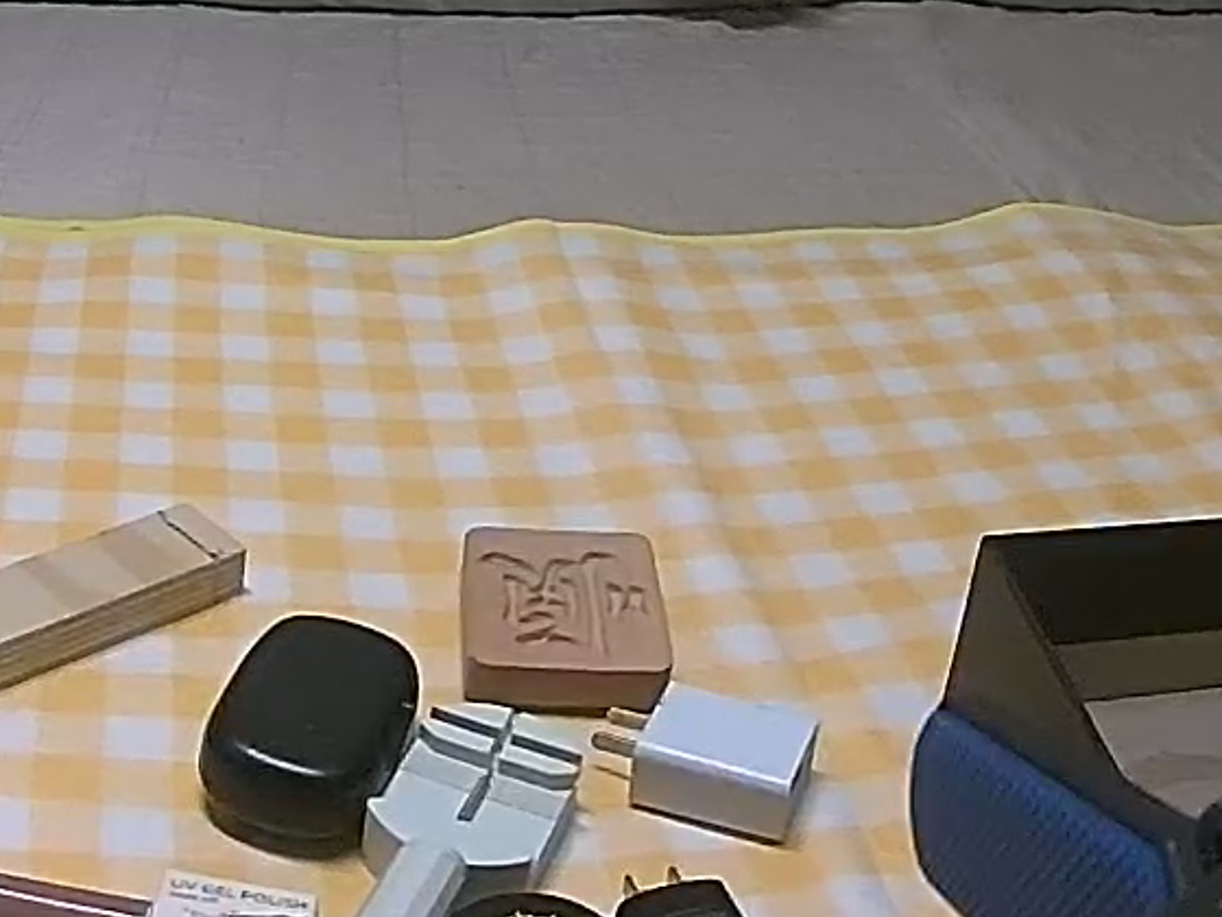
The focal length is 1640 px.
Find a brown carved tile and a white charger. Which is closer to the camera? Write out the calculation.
Brown carved tile: at (566, 616), depth ≈ 50.5 cm
White charger: at (725, 758), depth ≈ 43.6 cm
Depths: 43.6 < 50.5
Answer: white charger
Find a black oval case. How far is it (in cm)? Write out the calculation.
Location: (300, 723)
Opposite edges: (220, 694), (392, 776)
Apparent size = √((392 - 220)² + (776 - 694)²) = 191 px
Physical size ≈ 5.3 cm
Distance from the camera = focal length × physical size / apparent size = 1640 × 5.3 / 191 = 45.5 cm
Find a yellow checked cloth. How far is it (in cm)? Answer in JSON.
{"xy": [158, 391], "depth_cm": 63.1}
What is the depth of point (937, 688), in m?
0.492
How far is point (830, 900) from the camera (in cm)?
41.3
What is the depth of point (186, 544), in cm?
51.7
